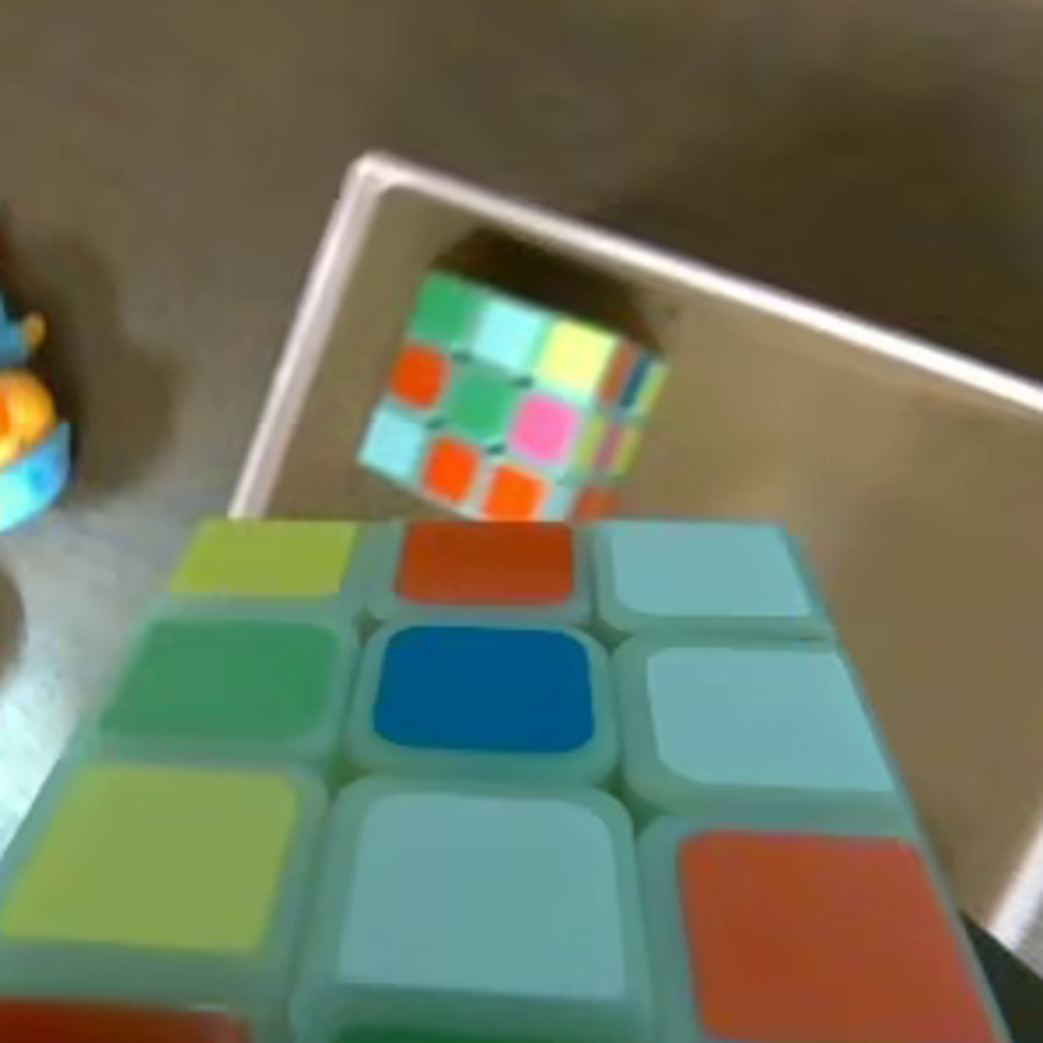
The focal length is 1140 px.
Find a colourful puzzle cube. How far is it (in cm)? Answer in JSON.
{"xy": [337, 915], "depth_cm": 6.6}
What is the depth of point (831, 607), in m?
0.313
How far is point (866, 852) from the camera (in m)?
0.069
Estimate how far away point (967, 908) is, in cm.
30.0
